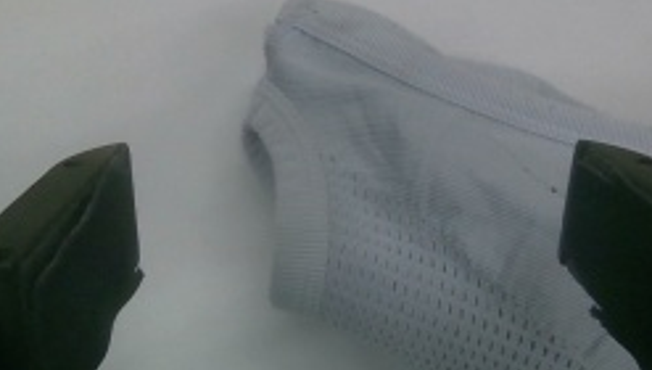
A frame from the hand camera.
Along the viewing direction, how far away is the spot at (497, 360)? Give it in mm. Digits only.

151

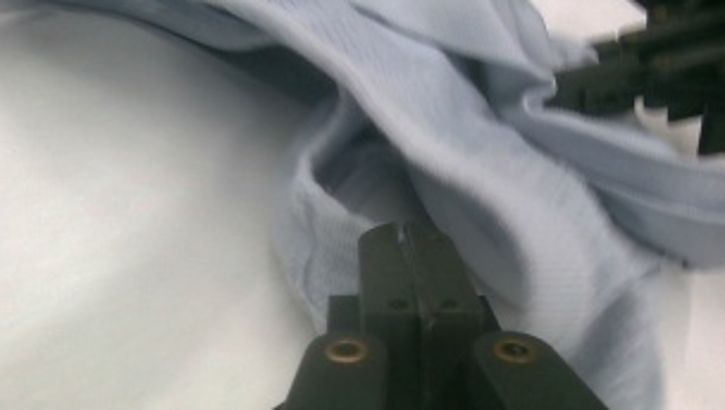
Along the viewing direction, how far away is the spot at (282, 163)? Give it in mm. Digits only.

183

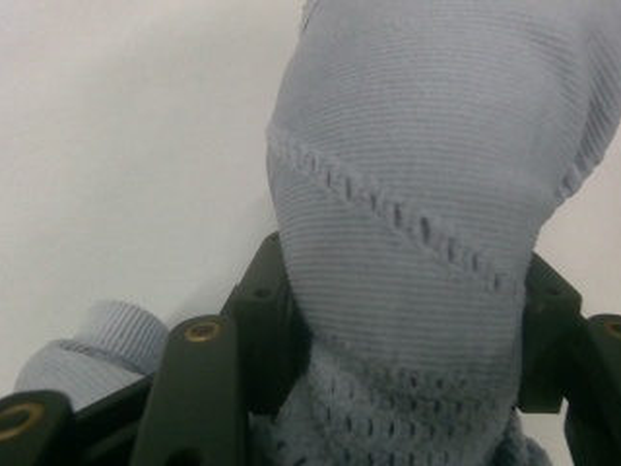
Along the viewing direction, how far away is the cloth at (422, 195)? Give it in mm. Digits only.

66

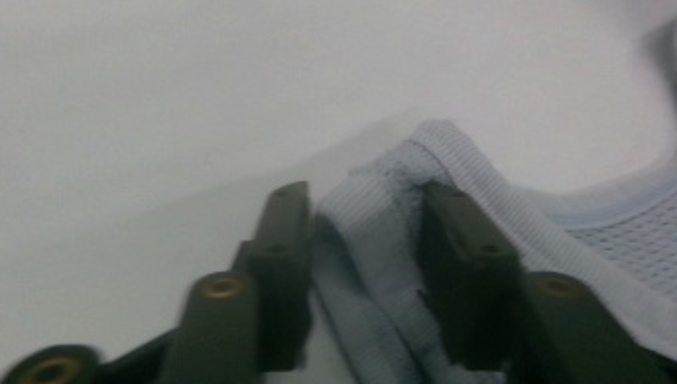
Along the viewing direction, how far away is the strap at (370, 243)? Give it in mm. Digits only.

95

